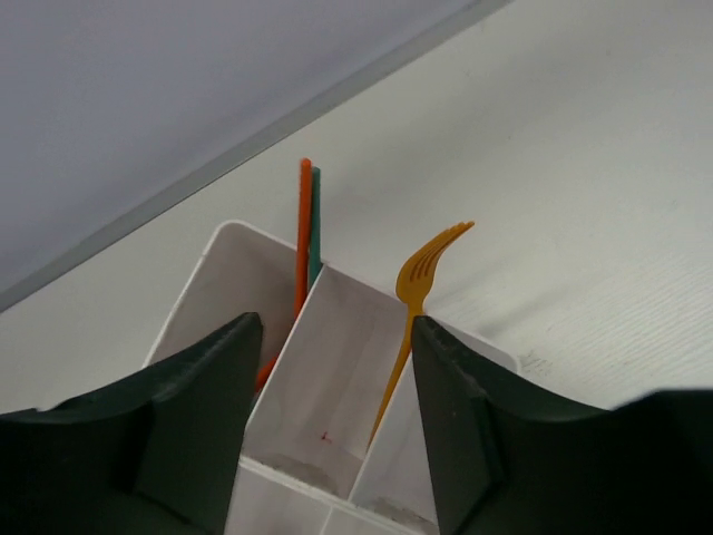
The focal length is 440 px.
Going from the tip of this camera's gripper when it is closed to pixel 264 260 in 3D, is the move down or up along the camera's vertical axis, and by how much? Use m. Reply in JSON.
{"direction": "up", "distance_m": 0.024}

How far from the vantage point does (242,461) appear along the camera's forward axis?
0.18 m

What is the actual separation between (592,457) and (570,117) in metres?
0.33

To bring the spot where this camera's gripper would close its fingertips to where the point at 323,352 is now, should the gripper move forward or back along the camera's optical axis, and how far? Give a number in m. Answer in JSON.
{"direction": "forward", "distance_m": 0.084}

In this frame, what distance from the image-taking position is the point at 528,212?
0.30m

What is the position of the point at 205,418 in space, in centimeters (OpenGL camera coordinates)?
(-3.2, -3.2, -9.6)

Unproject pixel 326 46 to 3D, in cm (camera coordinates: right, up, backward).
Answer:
(-2.1, 19.1, -36.3)

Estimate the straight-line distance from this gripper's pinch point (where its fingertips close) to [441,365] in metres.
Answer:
0.06

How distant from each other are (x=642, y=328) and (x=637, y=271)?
0.04m

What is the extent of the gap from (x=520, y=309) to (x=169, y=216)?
0.30 m

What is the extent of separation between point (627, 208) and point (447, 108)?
0.492 ft

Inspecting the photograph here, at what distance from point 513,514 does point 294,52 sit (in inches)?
14.60

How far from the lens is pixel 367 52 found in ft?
1.25

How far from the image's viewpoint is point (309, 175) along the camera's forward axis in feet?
0.54

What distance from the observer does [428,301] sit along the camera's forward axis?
30.1 cm

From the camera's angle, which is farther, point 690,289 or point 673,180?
point 673,180

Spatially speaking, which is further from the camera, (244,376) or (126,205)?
(126,205)

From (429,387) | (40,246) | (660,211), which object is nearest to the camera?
(429,387)

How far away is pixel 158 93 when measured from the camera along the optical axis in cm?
33.5

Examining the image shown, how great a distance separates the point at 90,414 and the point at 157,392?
16 mm

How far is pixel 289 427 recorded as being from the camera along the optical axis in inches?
8.85

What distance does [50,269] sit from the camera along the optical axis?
0.41 metres

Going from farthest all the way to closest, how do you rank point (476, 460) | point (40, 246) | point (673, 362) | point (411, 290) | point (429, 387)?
point (40, 246), point (673, 362), point (411, 290), point (429, 387), point (476, 460)

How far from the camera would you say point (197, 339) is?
20.9 cm

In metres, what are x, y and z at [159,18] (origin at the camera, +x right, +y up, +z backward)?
(-0.130, 0.173, -0.291)

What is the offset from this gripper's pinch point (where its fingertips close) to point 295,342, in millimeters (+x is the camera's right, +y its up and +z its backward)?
(-20, -15, -51)

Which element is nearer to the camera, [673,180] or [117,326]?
[673,180]
